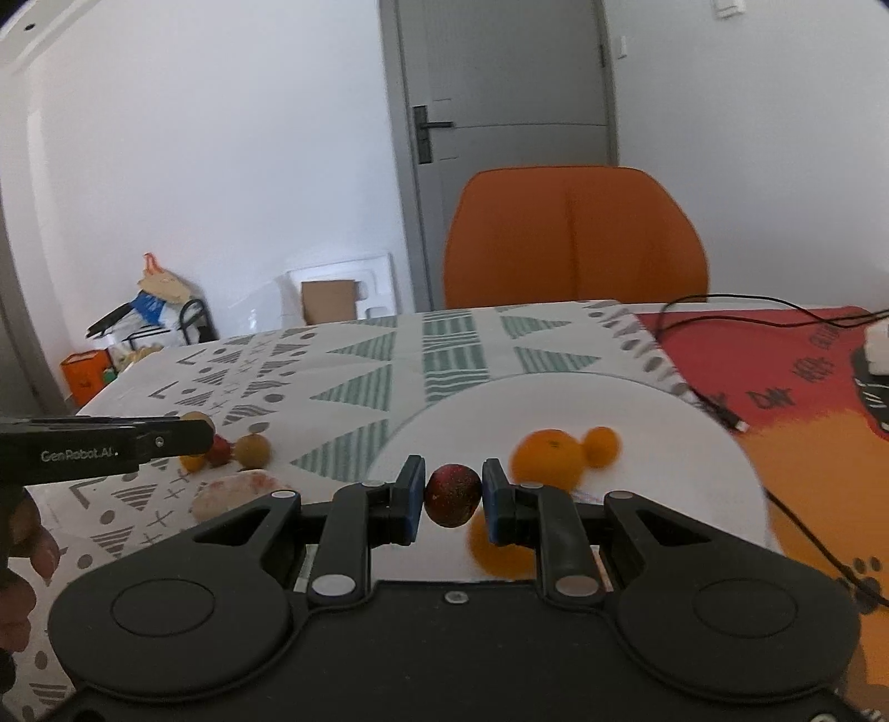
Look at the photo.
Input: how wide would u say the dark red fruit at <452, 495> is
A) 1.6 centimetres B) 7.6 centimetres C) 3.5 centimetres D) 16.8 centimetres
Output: A) 1.6 centimetres
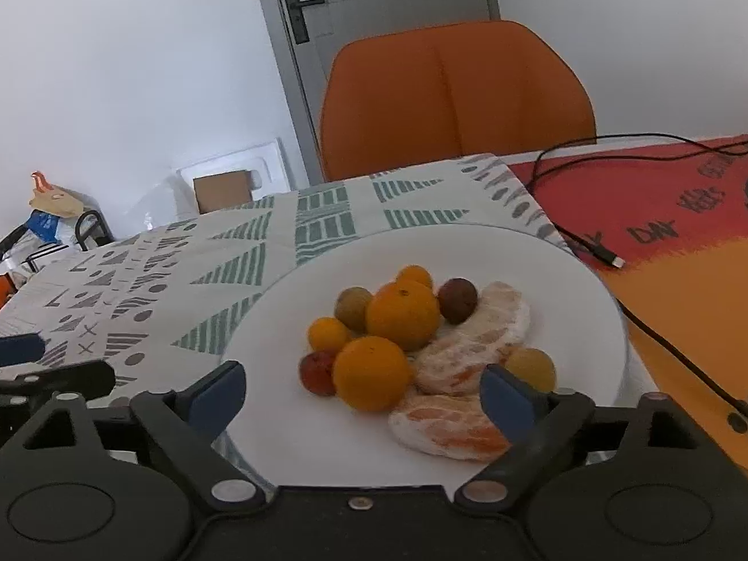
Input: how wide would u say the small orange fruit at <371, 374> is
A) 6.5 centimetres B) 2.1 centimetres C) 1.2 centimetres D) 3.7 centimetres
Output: D) 3.7 centimetres
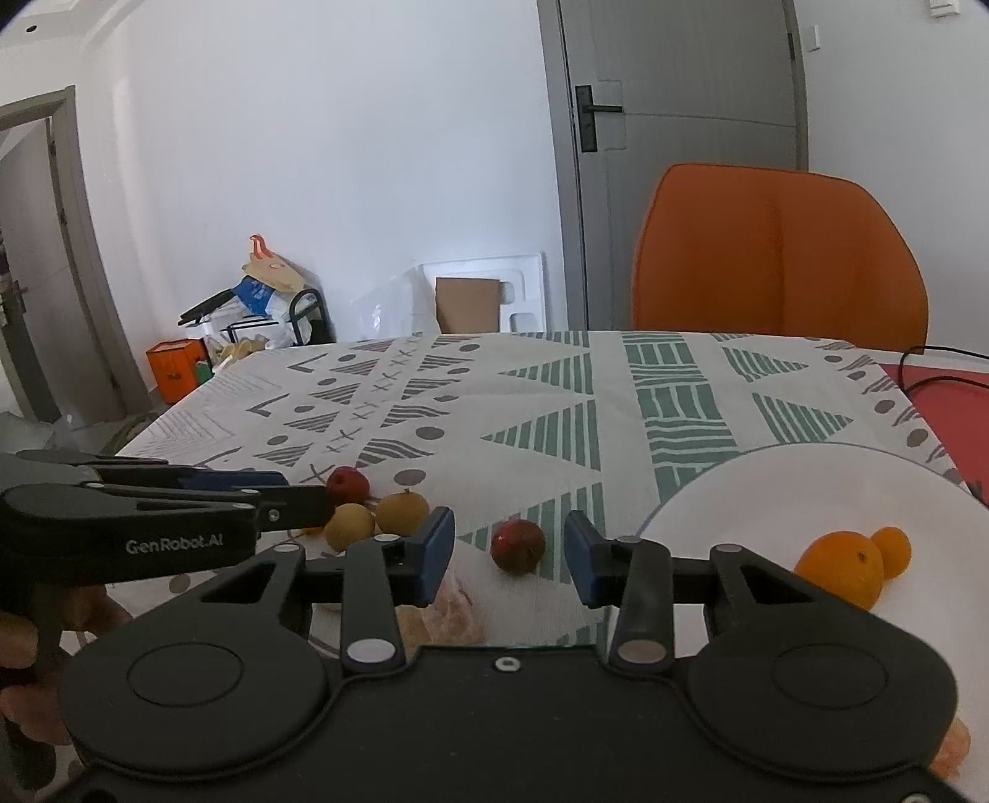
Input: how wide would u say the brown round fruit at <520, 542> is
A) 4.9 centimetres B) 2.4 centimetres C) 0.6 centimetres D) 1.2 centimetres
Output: B) 2.4 centimetres
